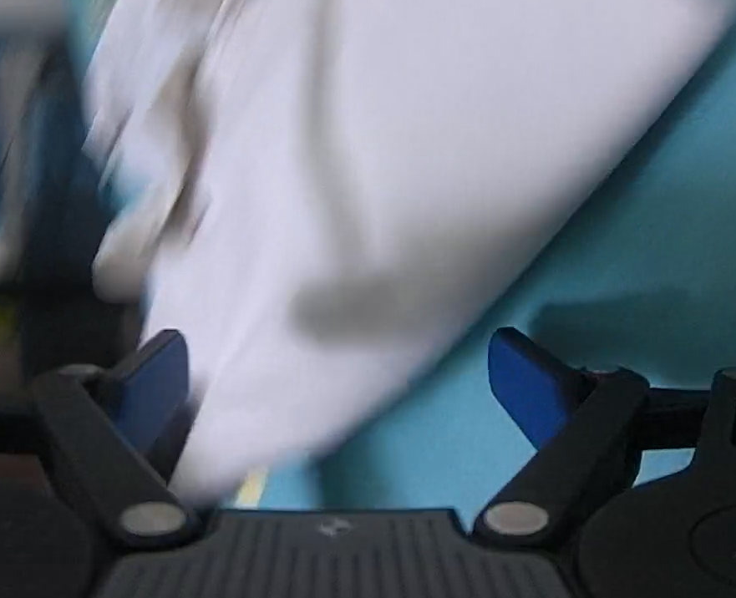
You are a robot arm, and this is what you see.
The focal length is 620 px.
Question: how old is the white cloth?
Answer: i can't tell its age from the photo.

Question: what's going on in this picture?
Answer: a black gripper with blue pads on its fingers is open in front of a blurry piece of white fabric over a teal surface.

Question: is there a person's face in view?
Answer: no, there's no face in view.

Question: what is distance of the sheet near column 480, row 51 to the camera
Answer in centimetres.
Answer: Estimated at 15.8 cm.

